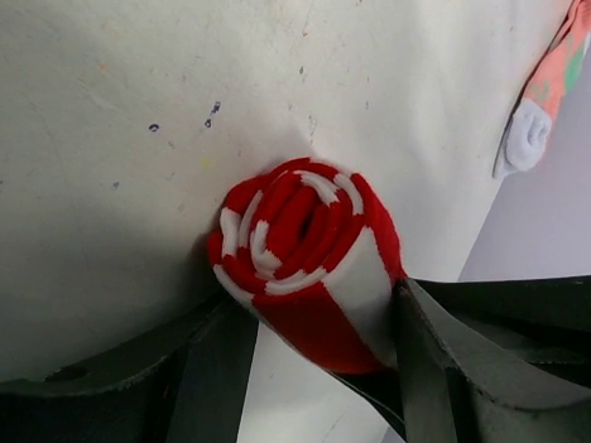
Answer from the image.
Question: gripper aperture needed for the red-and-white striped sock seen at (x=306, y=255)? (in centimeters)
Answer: 5.2 cm

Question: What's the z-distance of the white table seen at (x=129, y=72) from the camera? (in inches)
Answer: 3.4 in

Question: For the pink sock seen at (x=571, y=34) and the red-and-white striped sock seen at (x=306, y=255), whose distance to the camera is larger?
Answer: The pink sock

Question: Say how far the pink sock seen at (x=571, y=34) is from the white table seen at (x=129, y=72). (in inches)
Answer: 19.6 in

